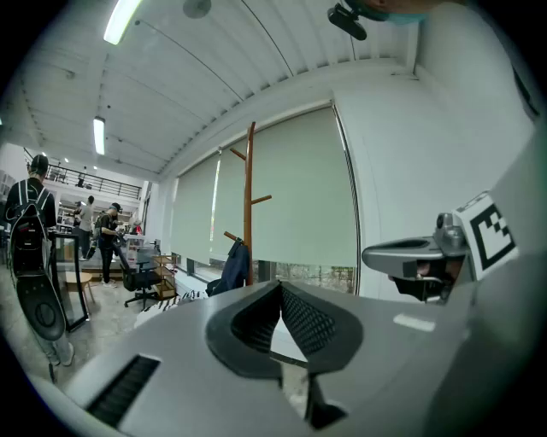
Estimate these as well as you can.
Quick one: depth of the garment located at (234,265)?
=> 0.419 meters
What's the 3D distance point (354,247) to the garment located at (234,265)?
=> 0.885 meters
Depth estimate for point (223,151), please.
=> 1.829 meters
Which one is less deep in the scene, point (383,291) or point (327,171)?
=> point (383,291)
Please give distance of point (383,291) from the pole located at (249,206).
=> 0.907 meters
